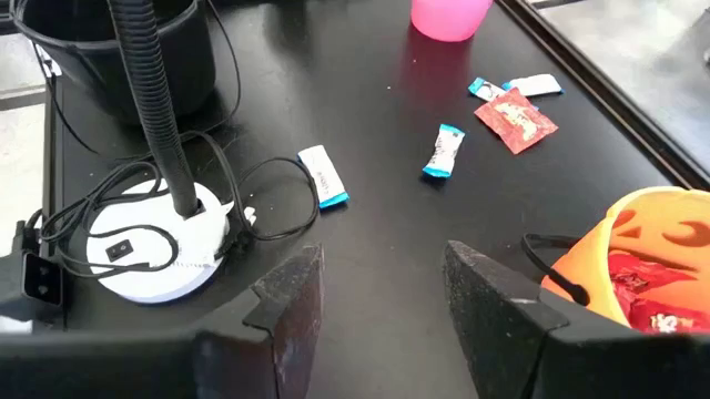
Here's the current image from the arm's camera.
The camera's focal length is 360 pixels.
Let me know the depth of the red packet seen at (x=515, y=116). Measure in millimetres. 485
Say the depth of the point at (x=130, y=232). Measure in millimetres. 330
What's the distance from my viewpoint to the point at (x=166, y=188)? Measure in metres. 0.358
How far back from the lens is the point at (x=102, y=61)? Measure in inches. 13.0
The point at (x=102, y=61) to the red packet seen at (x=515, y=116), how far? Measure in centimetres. 47.8
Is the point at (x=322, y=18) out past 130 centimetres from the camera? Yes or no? No.
